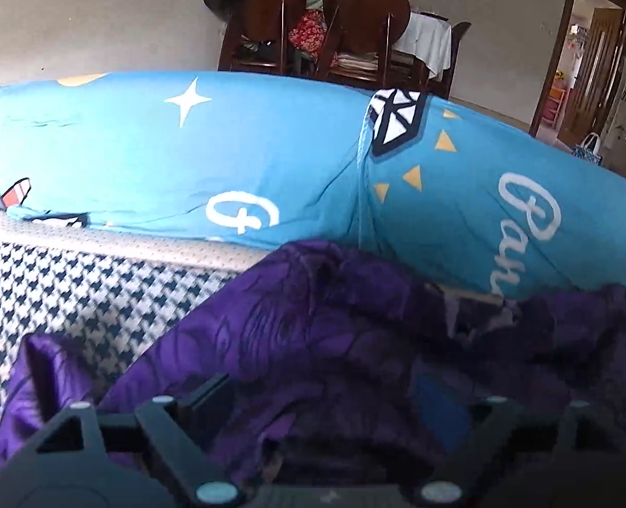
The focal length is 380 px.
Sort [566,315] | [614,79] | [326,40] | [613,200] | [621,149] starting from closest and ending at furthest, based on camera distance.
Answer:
[566,315] < [613,200] < [326,40] < [621,149] < [614,79]

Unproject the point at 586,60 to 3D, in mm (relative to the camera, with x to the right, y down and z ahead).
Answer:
(3134, -2389, 3161)

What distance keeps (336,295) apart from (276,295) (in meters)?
0.049

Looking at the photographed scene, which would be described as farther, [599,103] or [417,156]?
[599,103]

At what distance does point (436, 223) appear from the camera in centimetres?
35.7

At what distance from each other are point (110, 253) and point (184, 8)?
1.413m

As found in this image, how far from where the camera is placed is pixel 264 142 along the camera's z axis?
35.1 centimetres

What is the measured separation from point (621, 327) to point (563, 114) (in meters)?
4.646

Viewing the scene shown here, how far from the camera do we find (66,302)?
0.993 ft

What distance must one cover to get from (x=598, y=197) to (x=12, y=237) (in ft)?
2.235

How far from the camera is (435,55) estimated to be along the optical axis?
1604 millimetres

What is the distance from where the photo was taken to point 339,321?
0.910 feet

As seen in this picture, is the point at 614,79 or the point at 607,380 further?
the point at 614,79

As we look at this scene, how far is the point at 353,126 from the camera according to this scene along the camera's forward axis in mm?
339

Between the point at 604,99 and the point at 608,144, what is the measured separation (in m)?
1.349

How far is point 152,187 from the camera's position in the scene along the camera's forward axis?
0.374 metres

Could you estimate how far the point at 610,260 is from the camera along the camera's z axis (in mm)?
344

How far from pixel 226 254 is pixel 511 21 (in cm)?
408.5

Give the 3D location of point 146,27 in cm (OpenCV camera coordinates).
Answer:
(-62.2, -86.0, 113.2)

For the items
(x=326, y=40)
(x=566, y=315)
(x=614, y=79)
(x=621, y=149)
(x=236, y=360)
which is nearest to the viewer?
(x=236, y=360)

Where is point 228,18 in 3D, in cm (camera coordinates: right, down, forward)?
(-39.2, -109.3, 147.4)

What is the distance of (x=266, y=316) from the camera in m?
0.256

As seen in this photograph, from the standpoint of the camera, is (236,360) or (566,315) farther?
(566,315)
